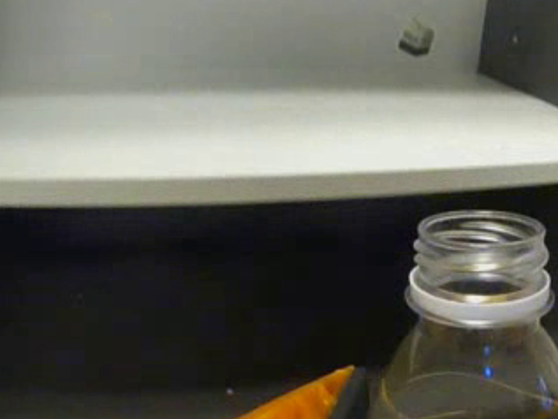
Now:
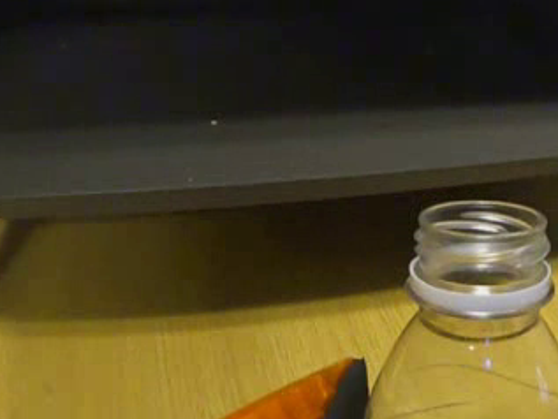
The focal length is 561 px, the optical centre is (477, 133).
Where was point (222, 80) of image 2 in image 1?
[227, 345]
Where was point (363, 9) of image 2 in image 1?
[340, 246]
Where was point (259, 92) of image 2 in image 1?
[261, 359]
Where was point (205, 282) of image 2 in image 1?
out of view
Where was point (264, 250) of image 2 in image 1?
out of view
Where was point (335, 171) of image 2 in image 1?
out of view
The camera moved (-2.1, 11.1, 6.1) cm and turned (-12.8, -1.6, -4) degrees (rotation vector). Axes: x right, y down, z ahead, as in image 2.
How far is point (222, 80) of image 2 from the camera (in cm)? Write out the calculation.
Match in image 1: (227, 345)
Lens distortion: too large to triangulate
Estimated depth: about 30.7 cm
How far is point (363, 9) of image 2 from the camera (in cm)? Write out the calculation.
Match in image 1: (340, 246)
Lens distortion: too large to triangulate
Estimated depth: about 44.4 cm
